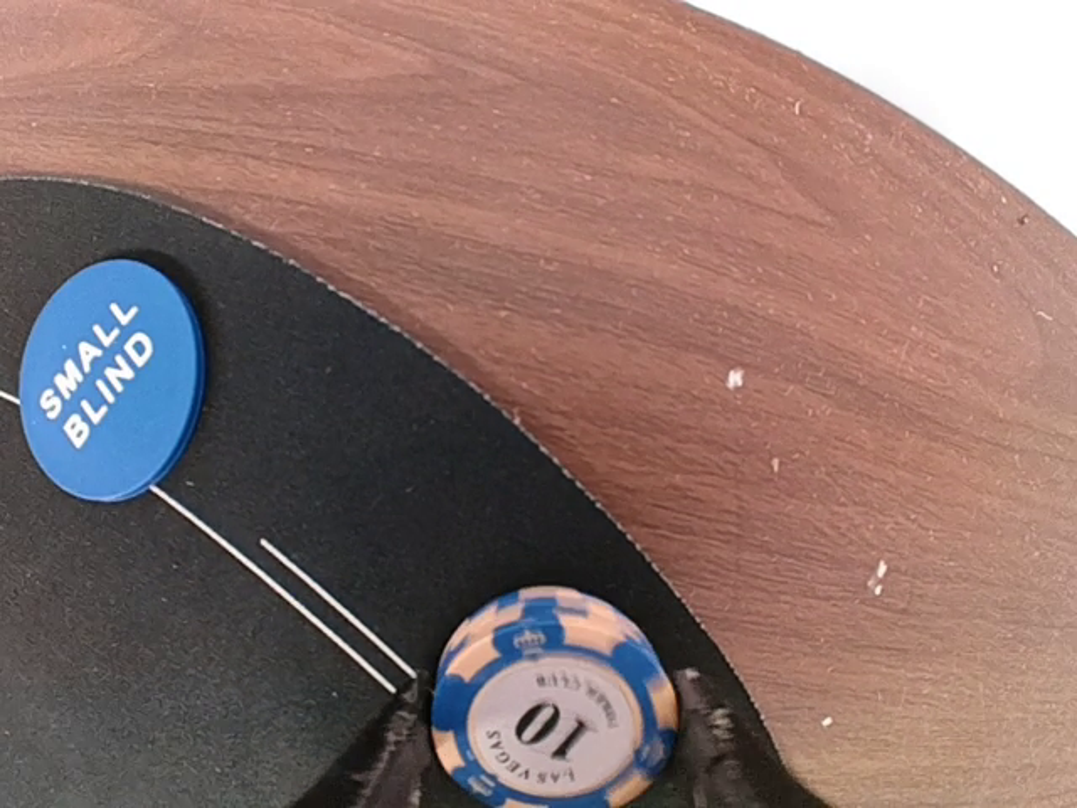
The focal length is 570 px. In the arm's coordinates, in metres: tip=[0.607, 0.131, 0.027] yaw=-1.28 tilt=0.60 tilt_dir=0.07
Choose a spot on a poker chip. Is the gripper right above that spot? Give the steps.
Poker chip: pixel (556, 697)
Going straight down, the gripper lands at: (556, 705)
Offset right in the image ≈ -0.001 m
Offset up in the image ≈ 0.006 m
Image right, in the arm's axes = (cos(yaw), sin(yaw)) = (cos(-1.28), sin(-1.28)) = (0.287, -0.958)
Image up, in the arm's axes = (-sin(yaw), cos(yaw)) = (0.958, 0.287)
Move = offset right × image right + offset up × image up = -0.001 × (0.287, -0.958) + 0.006 × (0.958, 0.287) = (0.005, 0.003) m
Target = tip + move = (0.607, 0.131) + (0.005, 0.003) = (0.612, 0.134) m
Length of the move = √(0.005² + 0.003²) = 0.006 m
Lined up (within 0.02 m)? 0.006 < 0.02, so yes
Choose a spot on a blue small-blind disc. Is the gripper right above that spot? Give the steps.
Blue small-blind disc: pixel (113, 357)
Going straight down, the gripper lands at: (556, 705)
Offset right in the image ≈ -0.088 m
Offset up in the image ≈ 0.063 m
Image right, in the arm's axes = (cos(yaw), sin(yaw)) = (cos(-1.28), sin(-1.28)) = (0.287, -0.958)
Image up, in the arm's axes = (-sin(yaw), cos(yaw)) = (0.958, 0.287)
Move = offset right × image right + offset up × image up = -0.088 × (0.287, -0.958) + 0.063 × (0.958, 0.287) = (0.035, 0.102) m
Target = tip + move = (0.607, 0.131) + (0.035, 0.102) = (0.642, 0.233) m
Length of the move = √(0.035² + 0.102²) = 0.108 m
Lined up (within 0.02 m)? 0.108 ≥ 0.02, so no
